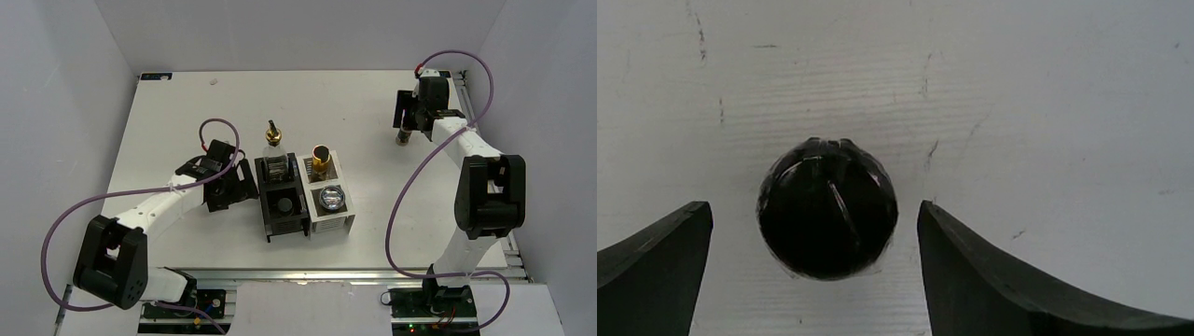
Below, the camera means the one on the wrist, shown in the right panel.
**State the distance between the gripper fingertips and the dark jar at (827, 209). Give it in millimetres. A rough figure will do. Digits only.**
14

